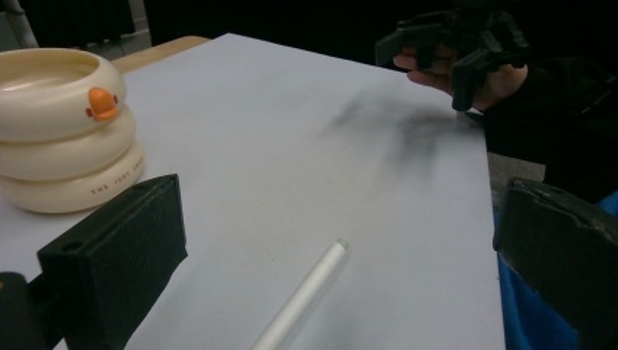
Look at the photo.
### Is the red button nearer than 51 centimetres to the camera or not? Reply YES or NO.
red button not found

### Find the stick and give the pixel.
303,298

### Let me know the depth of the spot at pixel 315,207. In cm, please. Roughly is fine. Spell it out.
twenty-eight centimetres

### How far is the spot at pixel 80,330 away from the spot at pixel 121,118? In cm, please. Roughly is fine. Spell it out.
twenty-two centimetres

